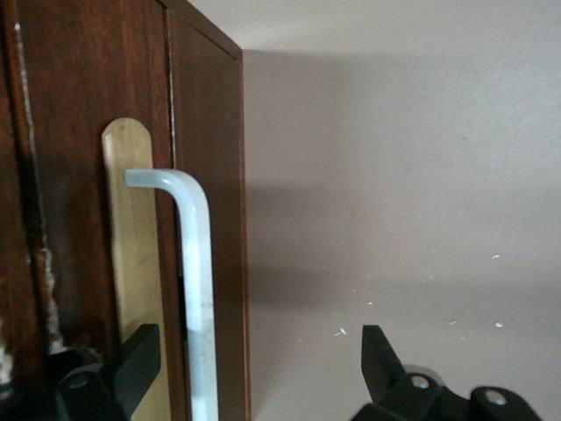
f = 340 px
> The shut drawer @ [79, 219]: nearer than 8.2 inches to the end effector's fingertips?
yes
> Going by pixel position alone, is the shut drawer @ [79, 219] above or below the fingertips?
above
